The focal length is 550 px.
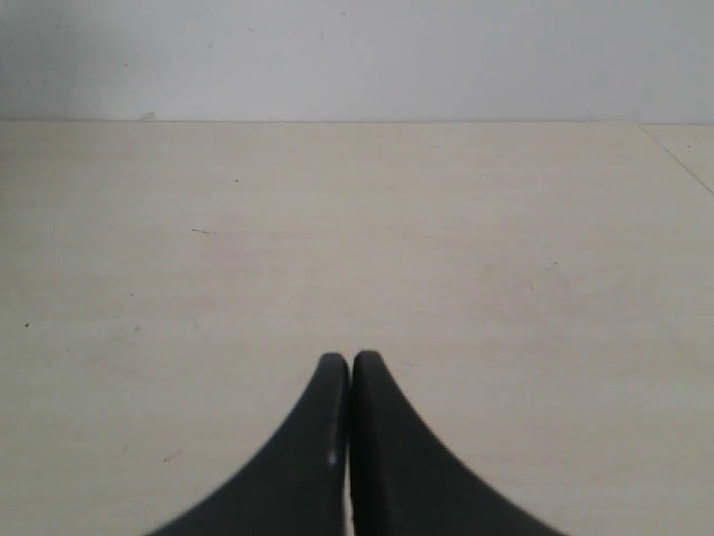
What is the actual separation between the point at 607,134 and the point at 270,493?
0.675 metres

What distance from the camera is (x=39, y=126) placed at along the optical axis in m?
0.641

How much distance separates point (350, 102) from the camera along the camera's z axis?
656 mm

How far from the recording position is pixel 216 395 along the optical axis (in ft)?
1.084

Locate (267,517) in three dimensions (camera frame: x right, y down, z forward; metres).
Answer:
(-0.010, 0.030, 0.061)

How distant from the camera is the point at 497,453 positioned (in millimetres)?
302

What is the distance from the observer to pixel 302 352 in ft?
1.180

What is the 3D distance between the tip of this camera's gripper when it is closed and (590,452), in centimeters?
23.8

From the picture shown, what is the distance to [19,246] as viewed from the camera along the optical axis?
1.482 feet

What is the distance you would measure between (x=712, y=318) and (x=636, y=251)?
82 mm

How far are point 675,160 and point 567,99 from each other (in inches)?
5.49

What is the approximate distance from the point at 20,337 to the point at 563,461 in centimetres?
34.5

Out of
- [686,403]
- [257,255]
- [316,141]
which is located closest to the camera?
[686,403]

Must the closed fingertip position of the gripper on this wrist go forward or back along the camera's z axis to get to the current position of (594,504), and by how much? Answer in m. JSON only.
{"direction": "forward", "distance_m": 0.159}

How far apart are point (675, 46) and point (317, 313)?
0.531 meters

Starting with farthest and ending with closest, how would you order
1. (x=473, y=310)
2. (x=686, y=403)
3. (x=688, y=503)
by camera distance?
(x=473, y=310), (x=686, y=403), (x=688, y=503)

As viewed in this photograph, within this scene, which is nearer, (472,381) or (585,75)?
(472,381)

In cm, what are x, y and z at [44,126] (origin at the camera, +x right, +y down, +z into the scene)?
(-36.0, -13.7, 64.2)

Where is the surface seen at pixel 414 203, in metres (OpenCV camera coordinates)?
(0.055, -0.039, 0.514)

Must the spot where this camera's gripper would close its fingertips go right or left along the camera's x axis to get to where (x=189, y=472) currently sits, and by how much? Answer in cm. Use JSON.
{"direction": "left", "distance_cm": 8.6}

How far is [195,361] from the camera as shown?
0.352 m

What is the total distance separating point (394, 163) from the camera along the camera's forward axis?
58.1cm

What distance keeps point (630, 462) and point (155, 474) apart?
0.828 ft

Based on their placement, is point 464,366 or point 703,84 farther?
point 703,84

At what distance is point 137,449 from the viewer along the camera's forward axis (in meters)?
0.300

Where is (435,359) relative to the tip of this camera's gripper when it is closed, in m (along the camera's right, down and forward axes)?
(0.053, 0.042, 0.237)

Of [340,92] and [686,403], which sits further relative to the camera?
[340,92]
